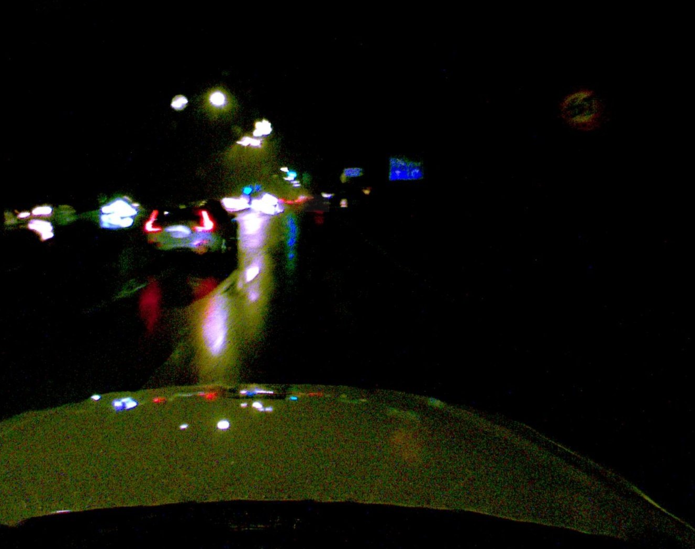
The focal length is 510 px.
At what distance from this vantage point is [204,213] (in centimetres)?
1092

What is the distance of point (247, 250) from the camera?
14360 mm

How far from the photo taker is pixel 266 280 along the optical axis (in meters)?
9.43

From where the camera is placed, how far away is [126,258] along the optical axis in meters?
12.0

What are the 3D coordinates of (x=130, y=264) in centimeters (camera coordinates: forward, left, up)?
(1075, 488, 15)

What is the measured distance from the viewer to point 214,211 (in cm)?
1076

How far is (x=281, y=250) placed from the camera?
14.9 meters

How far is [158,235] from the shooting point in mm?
10594

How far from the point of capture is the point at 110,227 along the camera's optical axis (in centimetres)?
2101

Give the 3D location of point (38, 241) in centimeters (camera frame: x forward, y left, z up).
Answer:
(1455, 976, 91)

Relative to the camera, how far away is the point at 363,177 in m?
68.5

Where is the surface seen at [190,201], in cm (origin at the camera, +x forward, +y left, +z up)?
(1144, 374, 164)
